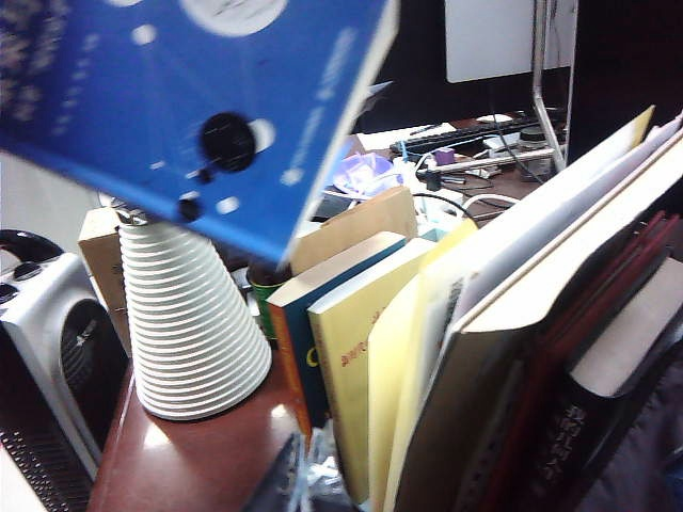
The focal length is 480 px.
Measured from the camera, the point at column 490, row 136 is 126.2 cm away.
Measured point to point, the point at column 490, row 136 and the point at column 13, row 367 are 112.5 cm apart.
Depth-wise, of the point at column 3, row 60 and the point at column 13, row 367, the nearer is the point at column 3, row 60.
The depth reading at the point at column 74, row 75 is 24.6 cm.
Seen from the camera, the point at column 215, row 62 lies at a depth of 25.2 cm.
